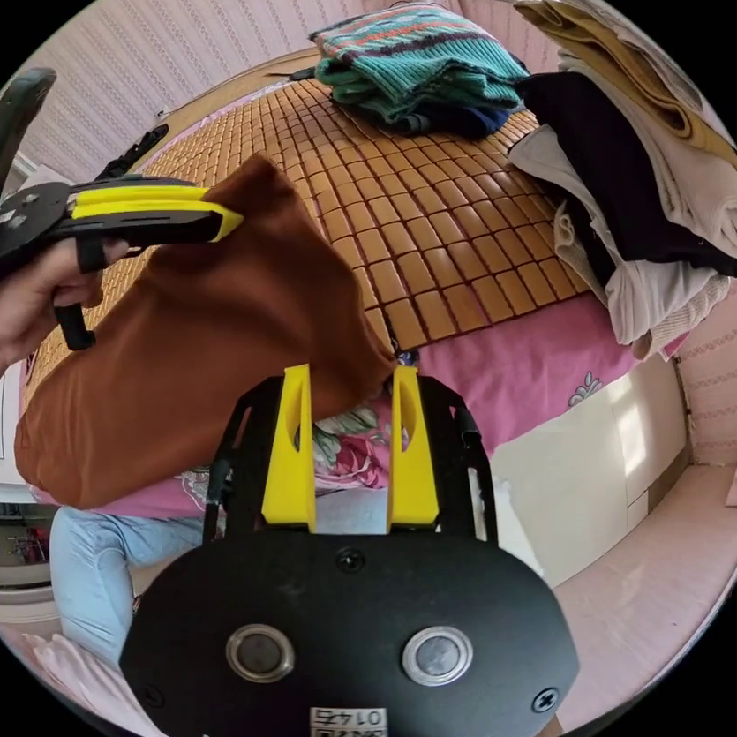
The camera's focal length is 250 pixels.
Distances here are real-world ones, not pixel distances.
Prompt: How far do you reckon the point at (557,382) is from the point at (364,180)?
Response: 32.1 cm

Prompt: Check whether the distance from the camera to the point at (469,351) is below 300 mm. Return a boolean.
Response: true

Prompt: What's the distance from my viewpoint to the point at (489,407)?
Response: 20.6 cm

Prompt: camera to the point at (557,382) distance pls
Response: 20.2 cm

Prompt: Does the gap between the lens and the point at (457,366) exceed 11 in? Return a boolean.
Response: false

